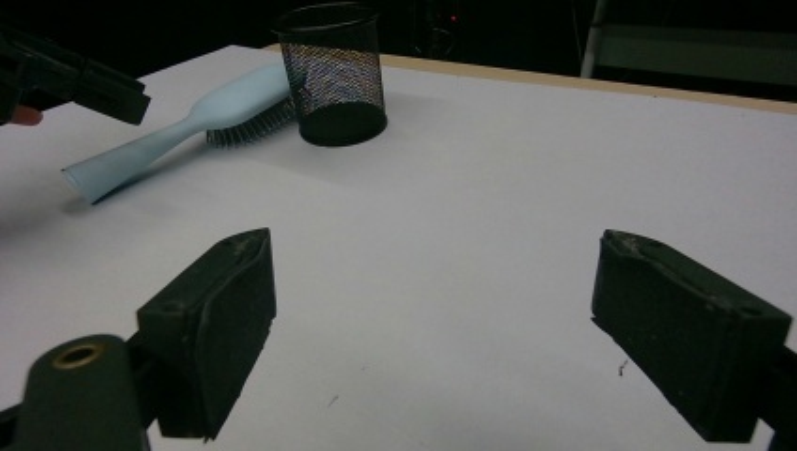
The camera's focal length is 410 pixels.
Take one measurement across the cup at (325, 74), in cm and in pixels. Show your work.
Actual span ≈ 7.5 cm
Endpoints: (289, 78), (380, 70)
Span in the image = sqrt((380 - 289)^2 + (78 - 70)^2) = 91 px
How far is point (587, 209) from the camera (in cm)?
26.3
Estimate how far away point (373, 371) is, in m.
0.187
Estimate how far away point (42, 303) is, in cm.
23.7
